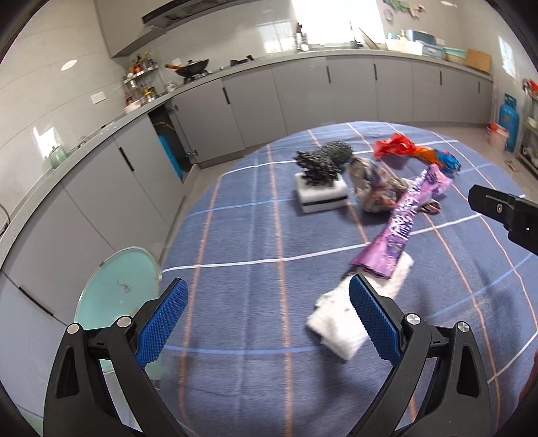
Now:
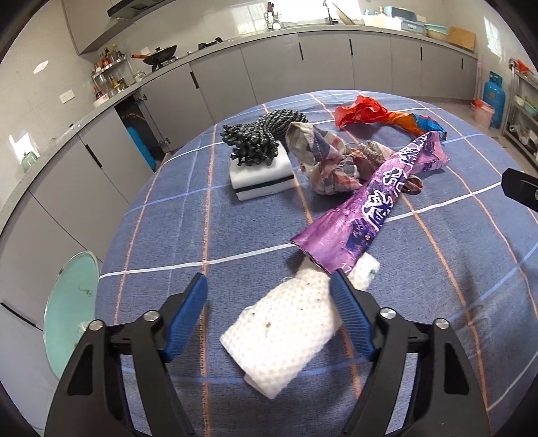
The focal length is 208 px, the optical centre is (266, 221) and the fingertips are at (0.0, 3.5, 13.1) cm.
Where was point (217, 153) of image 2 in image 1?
[276, 171]
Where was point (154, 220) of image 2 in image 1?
[225, 223]
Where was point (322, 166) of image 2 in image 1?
[374, 191]
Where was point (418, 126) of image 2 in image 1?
[439, 159]
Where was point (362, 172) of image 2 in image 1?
[397, 197]
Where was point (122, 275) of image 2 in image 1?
[196, 268]
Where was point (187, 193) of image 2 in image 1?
[255, 203]
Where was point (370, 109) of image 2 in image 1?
[402, 144]
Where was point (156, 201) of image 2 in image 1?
[224, 208]
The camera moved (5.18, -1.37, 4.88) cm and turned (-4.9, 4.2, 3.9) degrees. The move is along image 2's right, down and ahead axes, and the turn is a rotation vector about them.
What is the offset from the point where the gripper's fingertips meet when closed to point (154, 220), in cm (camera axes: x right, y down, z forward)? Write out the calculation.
Same point in image 1: (225, 223)
Lens distortion: too large to triangulate
Depth ~ 20.5 cm
Right of the camera ~ -12.2 cm
Down from the camera ~ 0.0 cm
From the fingertips = (right, down, depth) - fingertips = (-12.2, 0.0, 20.5) - (0.0, 3.5, 13.1) = (-12.2, -3.5, 7.4) cm
Between the fingers? no
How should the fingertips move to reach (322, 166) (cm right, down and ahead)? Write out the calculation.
Same point in image 1: (374, 191)
Lens distortion: too large to triangulate
Depth ~ 15.0 cm
Right of the camera ~ 4.3 cm
Down from the camera ~ -4.2 cm
From the fingertips = (right, down, depth) - fingertips = (4.3, -4.2, 15.0) - (0.0, 3.5, 13.1) = (4.3, -7.7, 1.9) cm
Between the fingers? no
